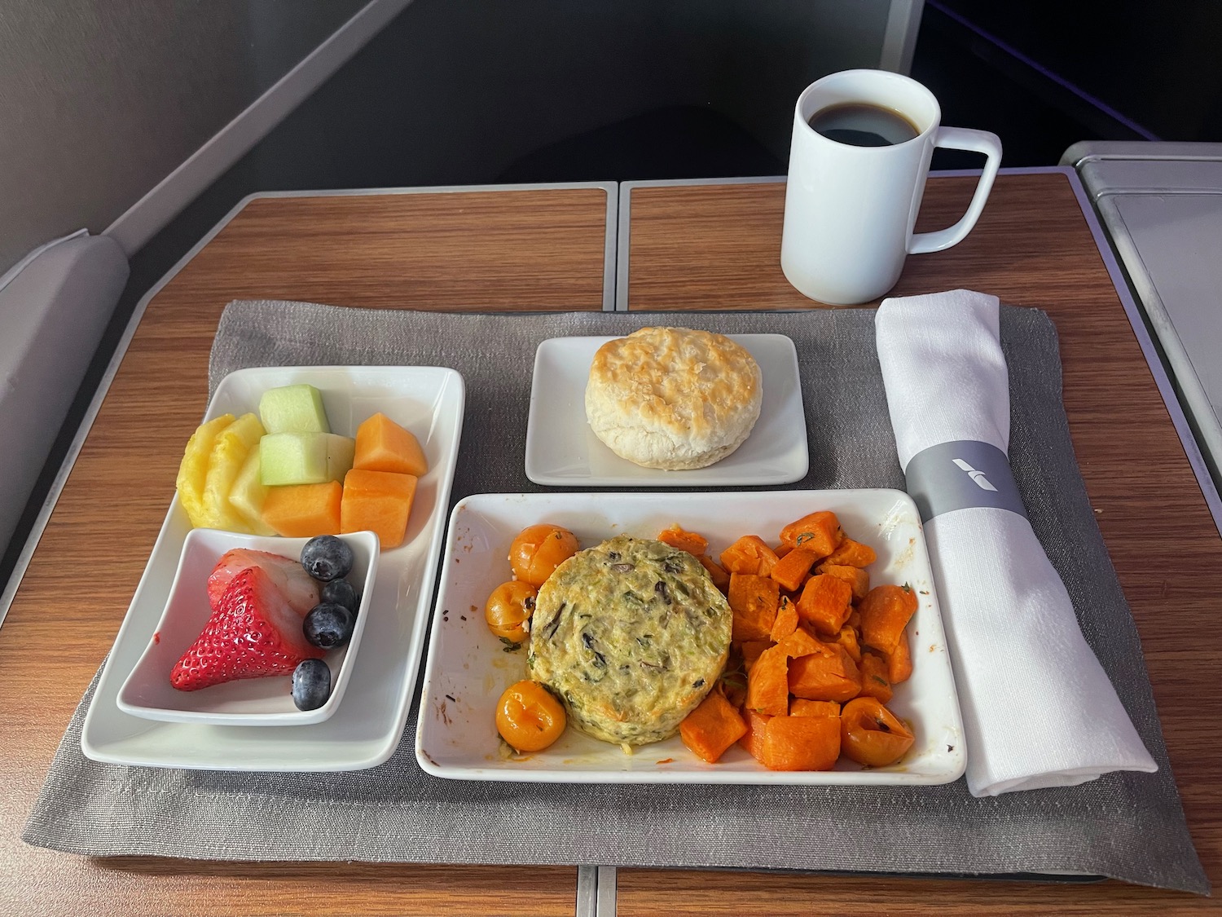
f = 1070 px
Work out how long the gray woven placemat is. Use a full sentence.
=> In the real world, the longest dimension of the gray woven placemat is about 39.9cm.
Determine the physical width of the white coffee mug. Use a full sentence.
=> The span of the white coffee mug from edge to edge is 11.2cm.
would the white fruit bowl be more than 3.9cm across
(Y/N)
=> Y
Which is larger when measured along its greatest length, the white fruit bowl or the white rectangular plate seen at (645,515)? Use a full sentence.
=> Looking at the white fruit bowl and the white rectangular plate seen at (645,515), the one that is larger in reality is the white rectangular plate.
